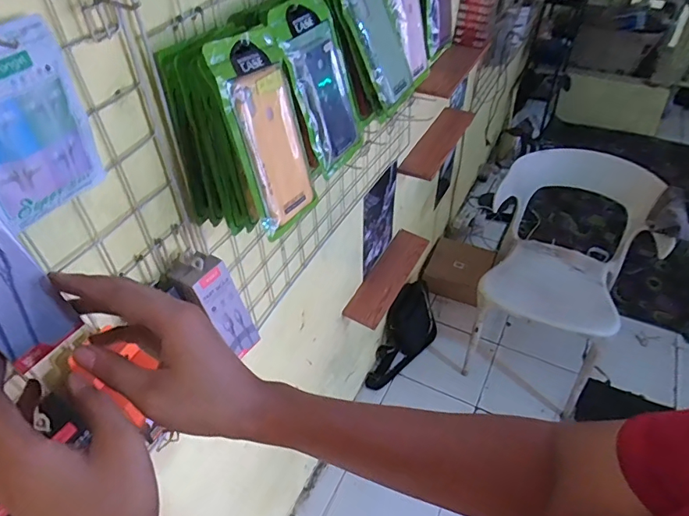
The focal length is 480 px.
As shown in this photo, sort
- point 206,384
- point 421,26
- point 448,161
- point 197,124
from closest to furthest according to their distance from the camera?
point 206,384 → point 197,124 → point 421,26 → point 448,161

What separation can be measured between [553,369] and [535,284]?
1.704 feet

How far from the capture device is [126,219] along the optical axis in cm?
50.5

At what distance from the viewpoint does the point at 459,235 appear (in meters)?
2.233

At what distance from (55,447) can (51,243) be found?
232 mm

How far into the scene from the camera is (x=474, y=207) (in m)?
2.382

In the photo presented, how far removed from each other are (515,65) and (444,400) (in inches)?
65.71

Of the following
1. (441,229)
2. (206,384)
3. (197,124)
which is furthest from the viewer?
(441,229)

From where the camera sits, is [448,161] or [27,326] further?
[448,161]

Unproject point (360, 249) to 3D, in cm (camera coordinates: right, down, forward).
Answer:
(4.0, -2.3, 123.5)

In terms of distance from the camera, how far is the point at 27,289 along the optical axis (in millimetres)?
310

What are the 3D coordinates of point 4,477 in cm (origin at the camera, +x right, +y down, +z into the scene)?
(-17.8, 11.5, 24.4)

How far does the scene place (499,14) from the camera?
1.727 m

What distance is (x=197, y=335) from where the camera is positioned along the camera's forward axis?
1.019ft

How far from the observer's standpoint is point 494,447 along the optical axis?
0.358 m

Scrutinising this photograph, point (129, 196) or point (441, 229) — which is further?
point (441, 229)

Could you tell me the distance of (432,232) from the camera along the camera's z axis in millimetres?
2062

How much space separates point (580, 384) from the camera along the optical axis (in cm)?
157.8

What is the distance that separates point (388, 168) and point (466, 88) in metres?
0.729

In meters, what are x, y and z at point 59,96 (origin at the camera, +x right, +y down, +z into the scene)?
(-0.228, -0.129, 0.374)

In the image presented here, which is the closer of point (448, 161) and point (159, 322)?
point (159, 322)

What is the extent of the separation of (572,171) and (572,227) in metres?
0.945

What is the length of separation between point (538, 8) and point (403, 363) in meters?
1.575
